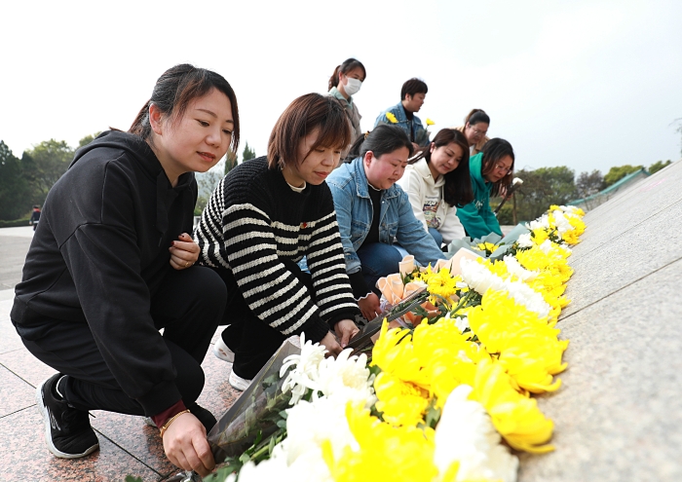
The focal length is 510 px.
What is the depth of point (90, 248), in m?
0.930
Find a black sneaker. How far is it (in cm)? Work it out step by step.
Pixel: (64, 424)
Endpoints: (41, 384), (83, 456)
Size in the image = √((83 - 41)² + (456 - 384)²) = 83 px
Real size ≈ 18.9 cm
Distance from the camera = focal length · real size / size in the image = 510 · 18.9 / 83 = 116.1 cm
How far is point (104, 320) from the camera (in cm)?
90.6
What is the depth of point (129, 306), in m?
0.923
